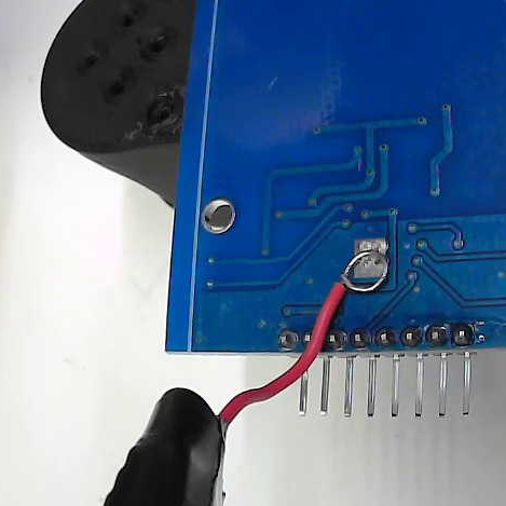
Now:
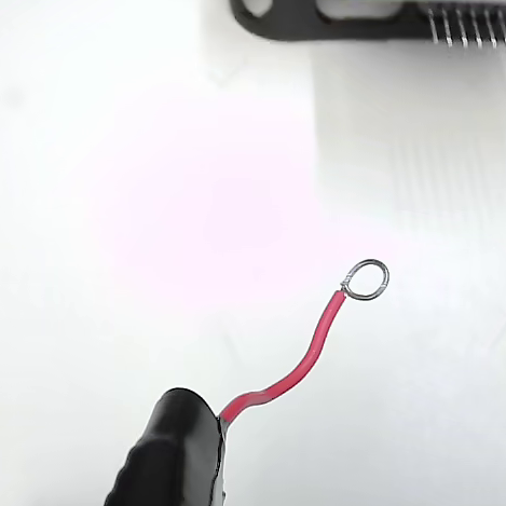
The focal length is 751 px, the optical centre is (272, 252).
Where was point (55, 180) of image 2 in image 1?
out of view
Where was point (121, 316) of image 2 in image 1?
out of view
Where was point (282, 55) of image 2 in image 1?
hidden
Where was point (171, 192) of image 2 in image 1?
[84, 453]
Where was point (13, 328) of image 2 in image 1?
out of view
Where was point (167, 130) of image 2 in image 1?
[77, 368]
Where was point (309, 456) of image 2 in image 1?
out of view
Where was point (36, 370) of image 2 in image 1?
out of view
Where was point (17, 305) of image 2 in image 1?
out of view
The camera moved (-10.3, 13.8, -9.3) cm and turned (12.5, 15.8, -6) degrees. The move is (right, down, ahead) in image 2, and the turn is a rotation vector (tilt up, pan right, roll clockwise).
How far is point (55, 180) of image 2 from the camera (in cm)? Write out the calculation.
Same point in image 1: out of view, so can't triangulate
Estimated depth ~ 31.0 cm
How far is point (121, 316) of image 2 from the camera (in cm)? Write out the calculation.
Same point in image 1: out of view, so can't triangulate
Estimated depth ~ 27.5 cm
